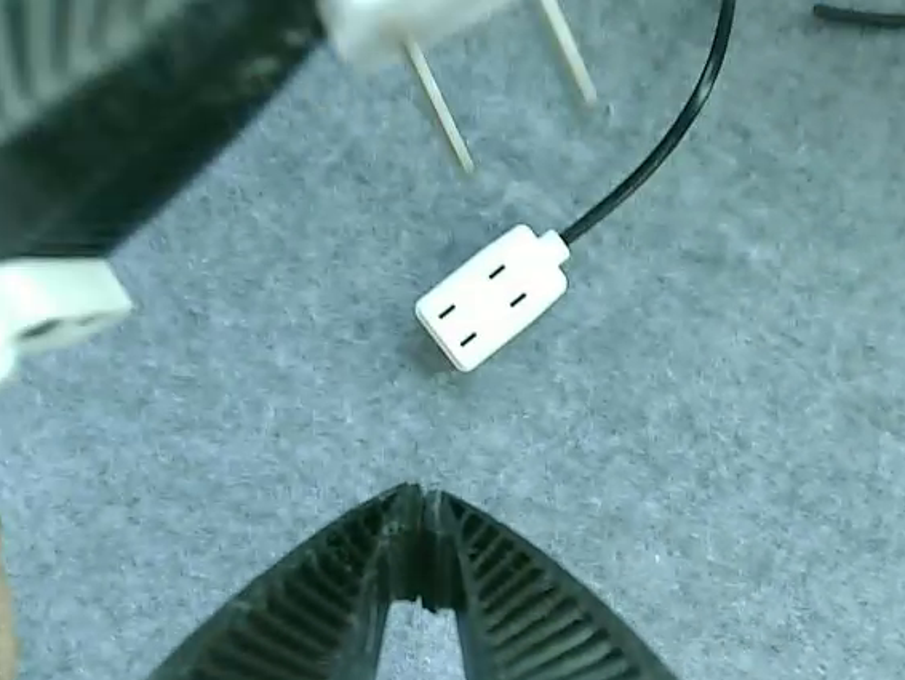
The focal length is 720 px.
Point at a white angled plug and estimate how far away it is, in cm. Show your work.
Location: (504, 290)
Opposite edges: (436, 343), (562, 242)
Span in the image = √((562 − 436)² + (343 − 242)²) = 161 px
Actual span ≈ 5.7 cm
Distance = focal length × actual span / span in the image = 720 × 5.7 / 161 = 25.5 cm
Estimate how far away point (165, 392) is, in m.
0.262
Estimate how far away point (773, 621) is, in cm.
26.9
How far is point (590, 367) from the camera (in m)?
0.266
